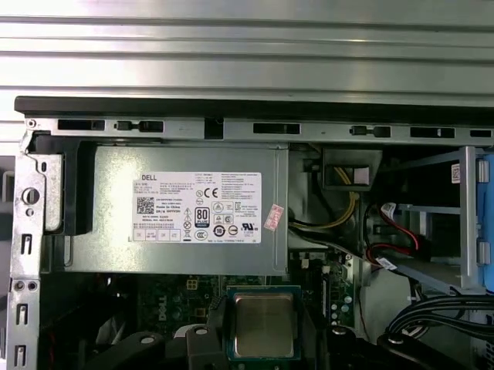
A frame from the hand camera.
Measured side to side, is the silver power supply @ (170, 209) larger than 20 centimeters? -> no
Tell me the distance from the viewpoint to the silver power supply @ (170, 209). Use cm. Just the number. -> 18.3
